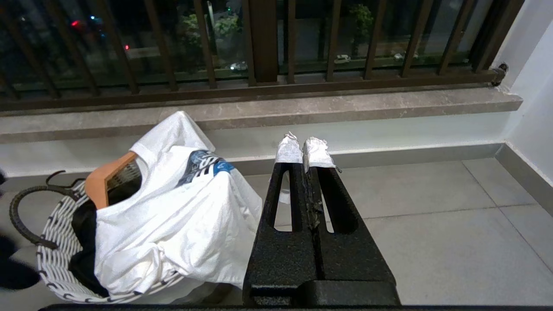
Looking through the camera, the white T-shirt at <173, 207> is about 20.5 in away.
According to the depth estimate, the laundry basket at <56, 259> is 20.7 in from the camera.
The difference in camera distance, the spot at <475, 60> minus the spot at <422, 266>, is 6.0 in.
